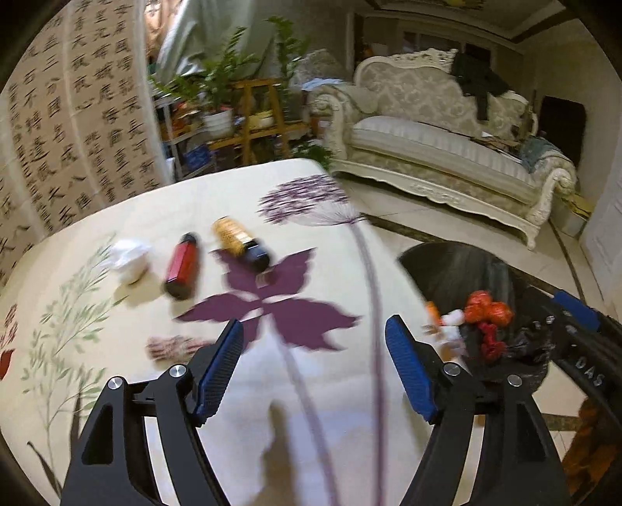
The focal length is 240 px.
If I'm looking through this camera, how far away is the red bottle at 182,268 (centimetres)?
about 18 centimetres
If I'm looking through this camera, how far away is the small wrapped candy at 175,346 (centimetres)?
about 13 centimetres
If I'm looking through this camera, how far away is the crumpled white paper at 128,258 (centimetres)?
about 17 centimetres
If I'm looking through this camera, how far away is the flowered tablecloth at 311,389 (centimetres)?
about 13 centimetres
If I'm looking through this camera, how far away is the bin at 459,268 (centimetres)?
about 34 centimetres
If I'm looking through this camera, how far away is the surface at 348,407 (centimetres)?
about 12 centimetres
